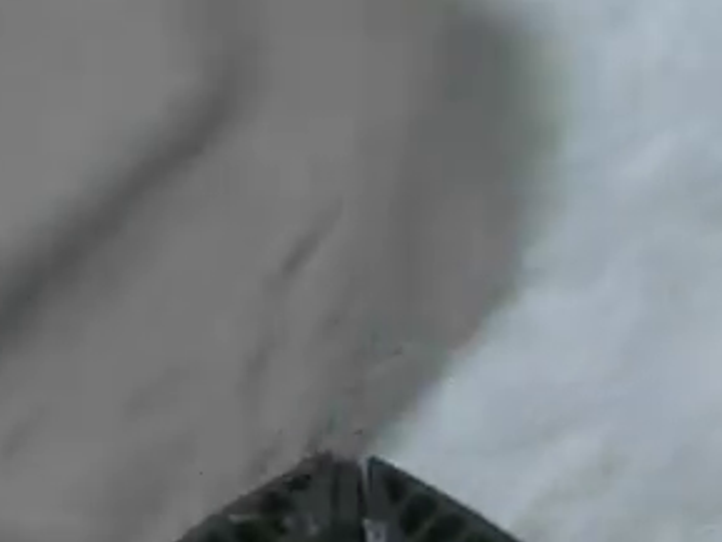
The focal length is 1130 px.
Tell me the distance from the camera to the surface at x=13, y=465. No need to be exact. Tell me briefly.
=> Depth: 218 mm.
Can you measure the surface at x=508, y=445 to the surface at x=136, y=208? No need to be exact. Tell me briefly.
=> Straight line: 85 mm.
Now find how far the surface at x=628, y=33 is from the surface at x=31, y=166. No need to be exact. Tell me briefly.
=> Roughly 108 mm in a straight line.
